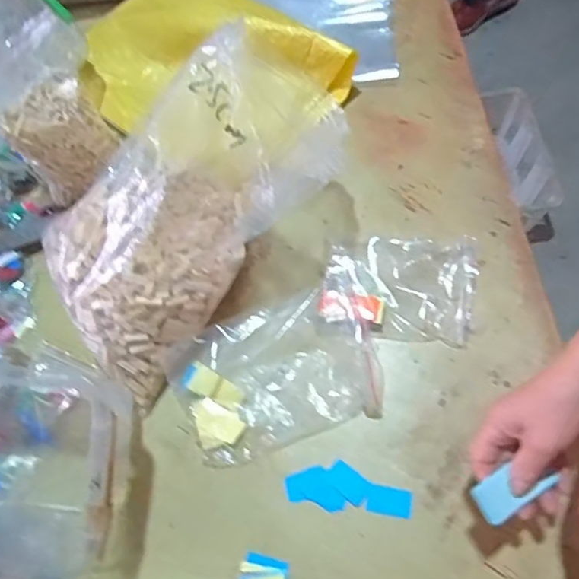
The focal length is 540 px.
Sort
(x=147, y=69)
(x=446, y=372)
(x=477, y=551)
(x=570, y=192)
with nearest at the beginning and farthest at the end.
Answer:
1. (x=477, y=551)
2. (x=446, y=372)
3. (x=147, y=69)
4. (x=570, y=192)

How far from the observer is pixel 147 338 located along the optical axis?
1.856 feet

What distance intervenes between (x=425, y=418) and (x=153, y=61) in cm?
60.2

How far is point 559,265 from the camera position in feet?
4.575

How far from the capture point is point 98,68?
30.67 inches

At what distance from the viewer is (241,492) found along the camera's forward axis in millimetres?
572

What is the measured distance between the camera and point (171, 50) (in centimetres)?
76.3

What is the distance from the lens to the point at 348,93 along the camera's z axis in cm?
72.7

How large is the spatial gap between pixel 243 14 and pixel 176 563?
0.668m

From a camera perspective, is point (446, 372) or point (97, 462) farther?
point (446, 372)

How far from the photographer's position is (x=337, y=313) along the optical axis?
0.607m

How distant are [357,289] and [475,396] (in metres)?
0.168

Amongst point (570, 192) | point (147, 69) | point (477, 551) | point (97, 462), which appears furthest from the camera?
point (570, 192)

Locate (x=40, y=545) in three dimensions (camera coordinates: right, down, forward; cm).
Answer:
(-26.5, 27.3, 57.5)

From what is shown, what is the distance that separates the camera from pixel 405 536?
538 mm

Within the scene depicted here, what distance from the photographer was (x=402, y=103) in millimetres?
722

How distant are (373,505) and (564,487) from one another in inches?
7.18

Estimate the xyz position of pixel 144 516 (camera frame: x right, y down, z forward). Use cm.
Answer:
(-15.8, 24.7, 58.9)

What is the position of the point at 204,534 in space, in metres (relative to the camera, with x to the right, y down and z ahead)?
(-0.090, 0.259, 0.572)

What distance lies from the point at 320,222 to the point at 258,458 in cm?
28.7

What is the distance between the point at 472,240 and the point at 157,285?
0.357m

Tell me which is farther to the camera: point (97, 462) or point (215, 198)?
point (215, 198)

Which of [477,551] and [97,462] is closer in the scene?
[97,462]
